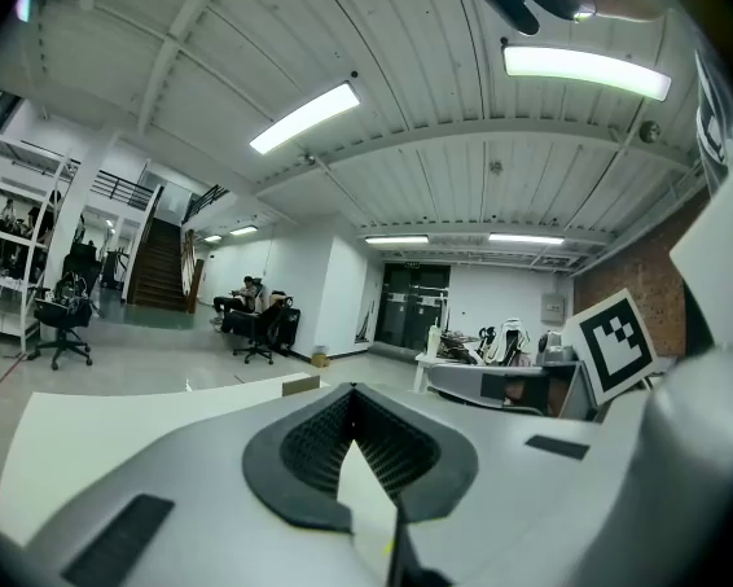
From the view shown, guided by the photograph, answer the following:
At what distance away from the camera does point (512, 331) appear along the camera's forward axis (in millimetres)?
1442

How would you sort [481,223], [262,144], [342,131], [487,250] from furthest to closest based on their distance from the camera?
[487,250], [481,223], [342,131], [262,144]

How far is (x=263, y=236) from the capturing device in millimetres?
4393

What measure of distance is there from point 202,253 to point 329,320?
444.5cm

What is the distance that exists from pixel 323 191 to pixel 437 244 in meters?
2.685

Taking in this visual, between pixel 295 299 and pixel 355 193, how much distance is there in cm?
223.6

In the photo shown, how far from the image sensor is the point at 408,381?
3301 millimetres

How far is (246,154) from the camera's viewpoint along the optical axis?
2075 mm

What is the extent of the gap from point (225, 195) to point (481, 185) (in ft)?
14.867

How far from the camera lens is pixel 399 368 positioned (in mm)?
4014

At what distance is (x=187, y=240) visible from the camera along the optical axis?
3391 millimetres

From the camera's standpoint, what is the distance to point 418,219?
3424 mm

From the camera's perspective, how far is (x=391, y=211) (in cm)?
330.6

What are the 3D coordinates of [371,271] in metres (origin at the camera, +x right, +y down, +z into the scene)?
(0.123, -0.582, 5.124)

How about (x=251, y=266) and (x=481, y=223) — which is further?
(x=251, y=266)

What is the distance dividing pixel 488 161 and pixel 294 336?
3.975 m

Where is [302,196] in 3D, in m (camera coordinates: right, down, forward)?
(-1.108, -1.718, 3.105)

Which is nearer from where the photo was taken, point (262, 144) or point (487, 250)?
point (262, 144)

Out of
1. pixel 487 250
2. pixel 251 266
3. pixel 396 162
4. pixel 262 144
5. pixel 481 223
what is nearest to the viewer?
pixel 262 144

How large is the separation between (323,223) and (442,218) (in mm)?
2246

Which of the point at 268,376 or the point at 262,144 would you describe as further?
the point at 268,376

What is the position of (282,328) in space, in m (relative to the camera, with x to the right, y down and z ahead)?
(-1.544, 0.659, 3.405)

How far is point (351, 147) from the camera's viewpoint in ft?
6.347
